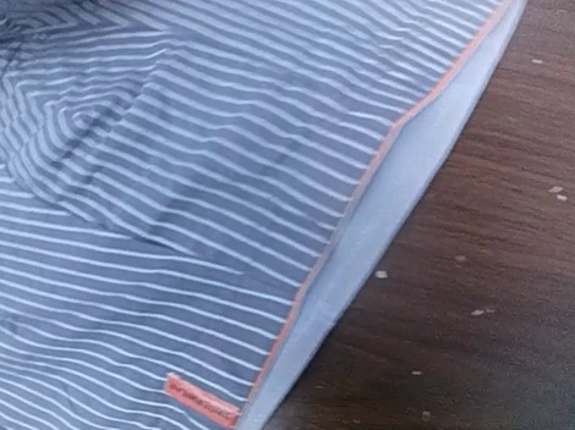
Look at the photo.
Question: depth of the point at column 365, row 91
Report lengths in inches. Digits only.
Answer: 6.3

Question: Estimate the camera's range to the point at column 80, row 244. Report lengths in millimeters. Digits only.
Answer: 164

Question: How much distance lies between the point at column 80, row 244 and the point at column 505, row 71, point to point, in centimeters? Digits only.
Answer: 19.8

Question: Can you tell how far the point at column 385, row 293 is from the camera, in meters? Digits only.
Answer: 0.145

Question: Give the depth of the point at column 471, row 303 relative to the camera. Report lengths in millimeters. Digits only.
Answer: 140

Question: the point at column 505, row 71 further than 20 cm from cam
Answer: nope

